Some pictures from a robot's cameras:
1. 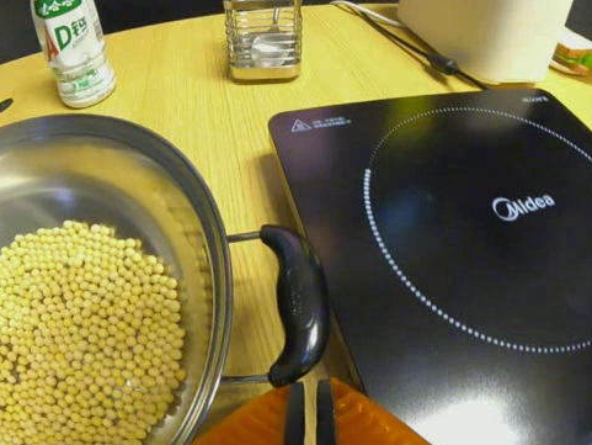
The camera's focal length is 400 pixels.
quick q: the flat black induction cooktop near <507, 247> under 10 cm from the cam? No
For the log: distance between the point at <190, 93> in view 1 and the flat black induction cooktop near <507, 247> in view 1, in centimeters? 33.5 cm
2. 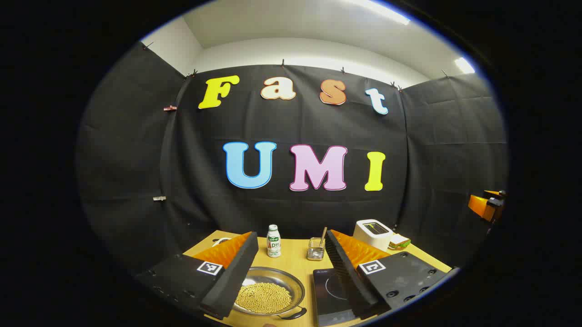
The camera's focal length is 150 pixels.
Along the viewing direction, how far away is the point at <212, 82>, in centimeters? 86.8 cm
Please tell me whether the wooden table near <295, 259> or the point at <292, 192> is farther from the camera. The point at <292, 192>
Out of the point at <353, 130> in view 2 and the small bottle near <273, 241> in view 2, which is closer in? The small bottle near <273, 241> in view 2
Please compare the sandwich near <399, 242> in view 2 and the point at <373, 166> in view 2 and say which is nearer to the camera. The sandwich near <399, 242> in view 2
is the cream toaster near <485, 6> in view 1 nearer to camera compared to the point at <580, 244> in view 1 No
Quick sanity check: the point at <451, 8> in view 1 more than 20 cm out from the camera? Yes
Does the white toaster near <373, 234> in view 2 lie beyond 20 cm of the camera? Yes
